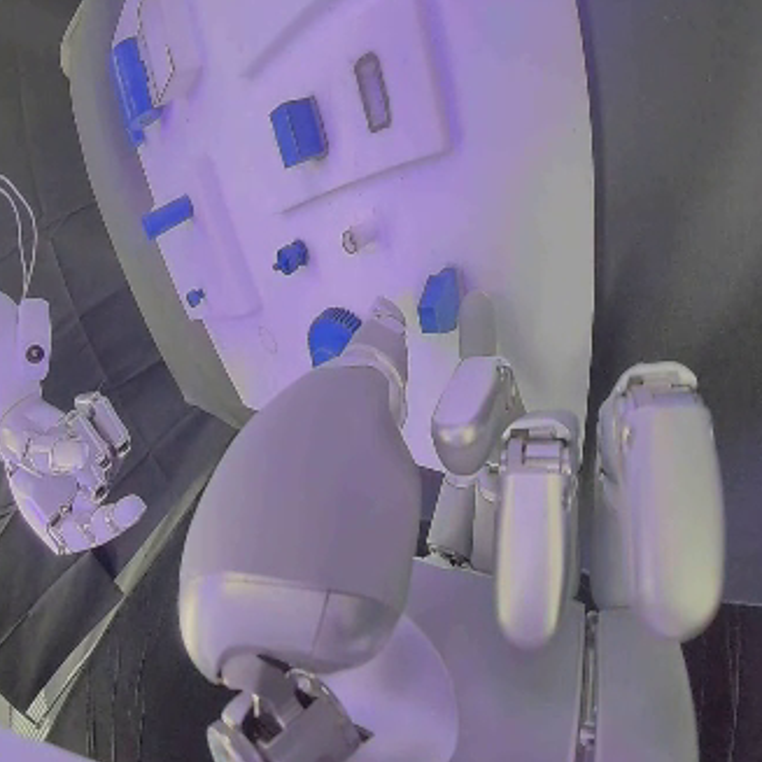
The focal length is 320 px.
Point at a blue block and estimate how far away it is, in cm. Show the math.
Pixel: (297, 124)
Edge pixels: (290, 101), (307, 159)
Size in the image = sqrt((307 - 290)**2 + (159 - 101)**2) = 60 px
True size ~ 2.2 cm
Distance from the camera = focal length * true size / size in the image = 320 * 2.2 / 60 = 11.7 cm
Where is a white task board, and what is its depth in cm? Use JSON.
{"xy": [511, 192], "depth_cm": 10.7}
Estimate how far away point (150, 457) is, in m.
0.92
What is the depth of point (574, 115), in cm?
8.2
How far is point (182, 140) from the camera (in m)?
0.18
